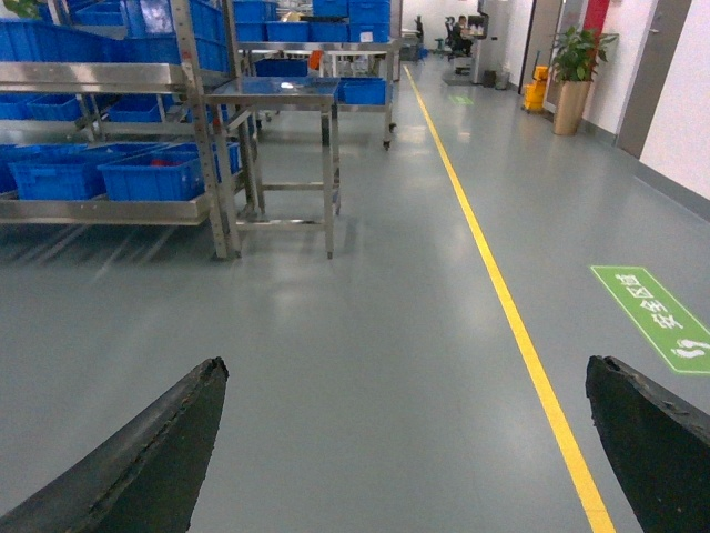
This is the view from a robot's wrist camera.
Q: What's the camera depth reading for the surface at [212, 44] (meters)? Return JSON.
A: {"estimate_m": 2.20}
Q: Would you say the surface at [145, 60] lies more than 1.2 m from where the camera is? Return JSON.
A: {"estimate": true}
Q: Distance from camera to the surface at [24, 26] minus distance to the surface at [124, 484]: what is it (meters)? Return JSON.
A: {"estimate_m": 1.54}
